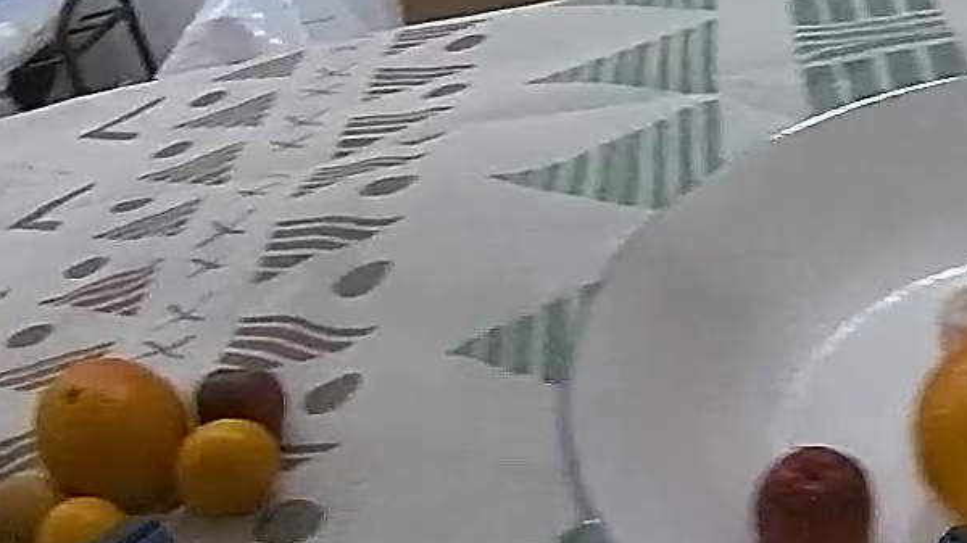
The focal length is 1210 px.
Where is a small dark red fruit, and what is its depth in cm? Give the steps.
Pixel: (813, 500)
Edge pixels: (753, 512), (872, 512)
Span in the image = 872 - 753 = 119 px
True span ~ 2.3 cm
Distance from the camera = focal length * true span / span in the image = 1210 * 2.3 / 119 = 23.4 cm
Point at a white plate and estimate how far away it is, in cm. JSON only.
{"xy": [767, 318], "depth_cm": 28.0}
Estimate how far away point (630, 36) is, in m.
0.483
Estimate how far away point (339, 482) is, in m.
0.290
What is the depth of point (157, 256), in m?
0.414
